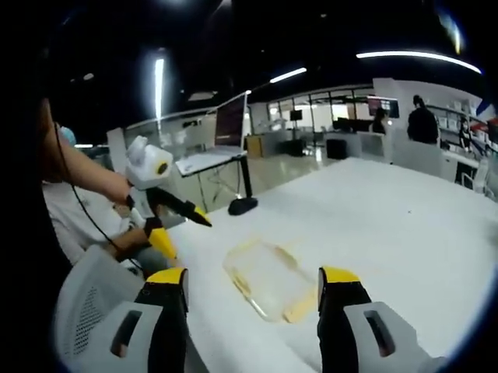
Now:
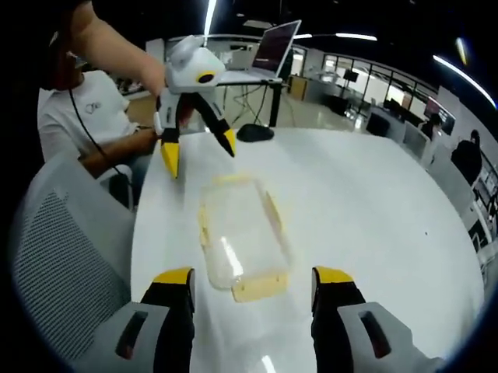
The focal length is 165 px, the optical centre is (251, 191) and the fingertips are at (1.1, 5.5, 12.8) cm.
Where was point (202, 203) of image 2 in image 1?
[232, 270]
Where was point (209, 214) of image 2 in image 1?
[243, 275]
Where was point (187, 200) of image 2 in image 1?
[213, 277]
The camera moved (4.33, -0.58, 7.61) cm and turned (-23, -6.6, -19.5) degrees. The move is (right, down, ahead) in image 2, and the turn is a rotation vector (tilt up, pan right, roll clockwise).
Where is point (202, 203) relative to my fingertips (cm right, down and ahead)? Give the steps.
Same point in image 1: (232, 270)
Lens distortion: too large to triangulate
Estimated depth ≈ 25.8 cm
Right of the camera ≈ -7.9 cm
Down from the camera ≈ 1.9 cm
Offset = (right, down, depth) − fingertips = (-7.9, 1.9, 25.8) − (1.1, 5.5, 12.8) = (-9.0, -3.6, 13.0) cm
Would closing now pinch that exact spot? no
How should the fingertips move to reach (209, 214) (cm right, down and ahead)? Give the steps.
Same point in image 1: (243, 275)
Lens distortion: too large to triangulate
Estimated depth ≈ 24.5 cm
Right of the camera ≈ -6.4 cm
Down from the camera ≈ 3.4 cm
Offset = (right, down, depth) − fingertips = (-6.4, 3.4, 24.5) − (1.1, 5.5, 12.8) = (-7.5, -2.1, 11.7) cm
Would closing now pinch that exact spot? no
